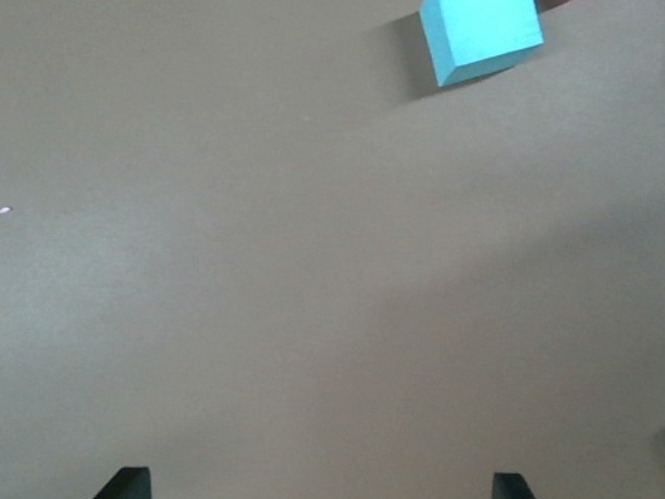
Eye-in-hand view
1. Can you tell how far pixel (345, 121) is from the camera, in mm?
444 mm.
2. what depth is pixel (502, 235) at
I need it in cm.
45 cm.
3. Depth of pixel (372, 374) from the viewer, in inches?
18 in.
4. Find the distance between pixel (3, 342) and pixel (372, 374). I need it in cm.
29 cm.
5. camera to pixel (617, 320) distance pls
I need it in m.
0.45 m.
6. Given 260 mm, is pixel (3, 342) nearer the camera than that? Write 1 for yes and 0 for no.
0
